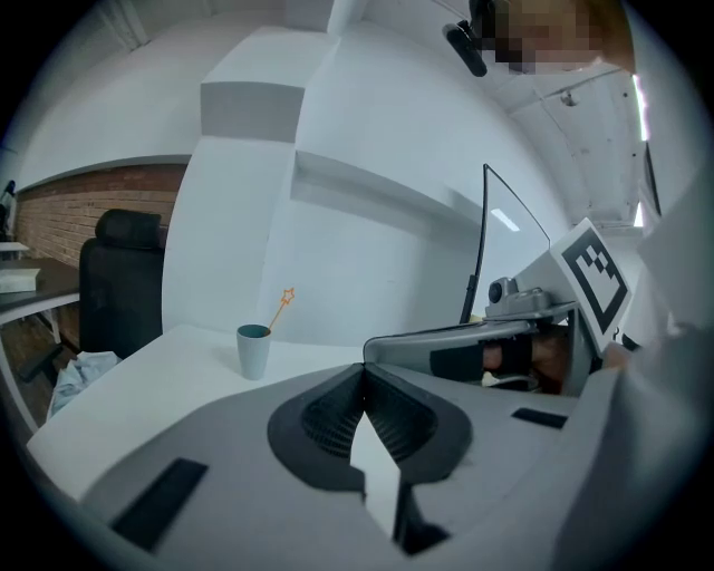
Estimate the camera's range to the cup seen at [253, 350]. Close to 13 in.
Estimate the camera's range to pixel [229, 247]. Close to 19 in.
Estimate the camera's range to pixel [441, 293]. Close to 39 in.
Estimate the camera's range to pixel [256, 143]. Close to 18 in.
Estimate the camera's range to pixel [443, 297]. Close to 39 in.
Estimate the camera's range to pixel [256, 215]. Close to 19 in.
